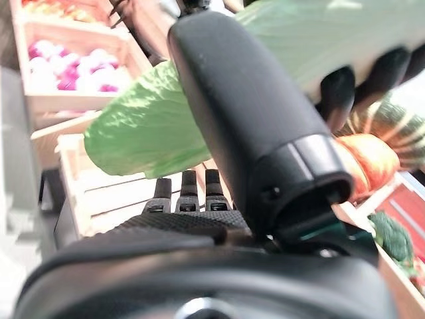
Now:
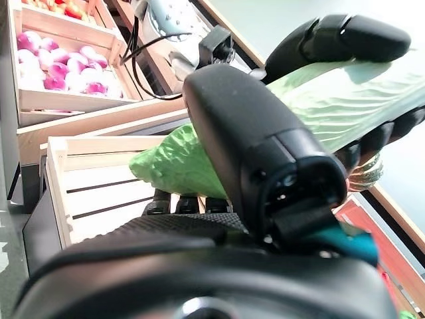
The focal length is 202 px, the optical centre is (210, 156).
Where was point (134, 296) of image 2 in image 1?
on the gripper
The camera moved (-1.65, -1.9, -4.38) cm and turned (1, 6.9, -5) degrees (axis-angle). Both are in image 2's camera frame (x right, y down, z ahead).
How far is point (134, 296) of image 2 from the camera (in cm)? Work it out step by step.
Match in image 1: it moves with the camera, so can't triangulate
Estimated depth ≈ 4.7 cm
